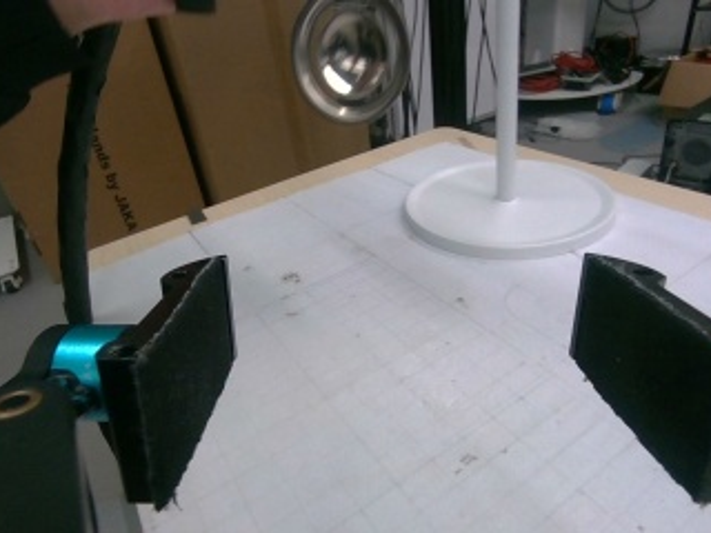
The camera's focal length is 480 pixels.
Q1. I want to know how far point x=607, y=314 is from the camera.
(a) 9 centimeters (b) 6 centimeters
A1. a

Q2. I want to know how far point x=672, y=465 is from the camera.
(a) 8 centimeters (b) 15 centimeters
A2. a

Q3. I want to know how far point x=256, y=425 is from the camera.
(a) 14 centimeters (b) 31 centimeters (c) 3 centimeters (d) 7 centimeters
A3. b

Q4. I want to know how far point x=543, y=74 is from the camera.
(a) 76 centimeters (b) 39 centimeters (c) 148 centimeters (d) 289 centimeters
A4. d

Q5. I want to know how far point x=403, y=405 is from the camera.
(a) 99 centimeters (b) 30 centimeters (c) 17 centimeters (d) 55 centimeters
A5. b

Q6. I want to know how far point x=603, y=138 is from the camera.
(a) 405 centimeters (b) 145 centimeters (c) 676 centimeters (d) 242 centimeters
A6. d

